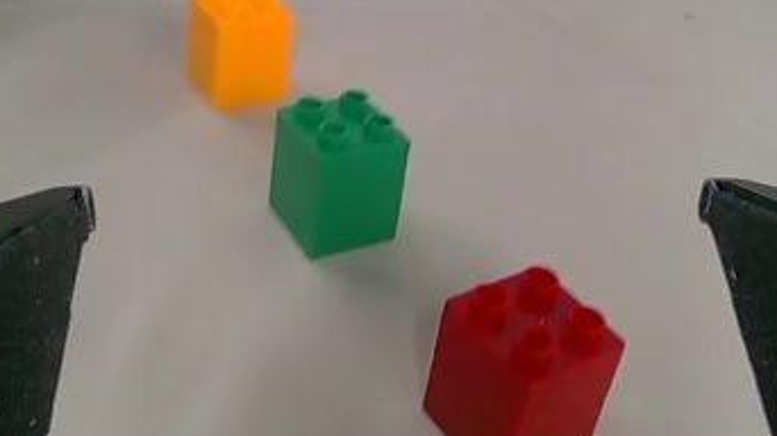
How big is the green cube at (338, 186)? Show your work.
Real size ≈ 5.1 cm
Endpoints: (332, 252), (347, 92)
Size in the image = √((347 − 332)² + (252 − 92)²) = 161 px
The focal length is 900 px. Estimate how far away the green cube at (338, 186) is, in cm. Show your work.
Depth = focal length × real size / size in the image = 900 × 5.1 / 161 = 28.5 cm
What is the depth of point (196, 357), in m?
0.245
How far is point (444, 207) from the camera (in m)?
0.315
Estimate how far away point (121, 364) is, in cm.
24.0
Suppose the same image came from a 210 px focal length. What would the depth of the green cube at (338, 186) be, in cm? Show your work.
Depth = focal length × real size / size in the image = 210 × 5.1 / 161 = 6.7 cm
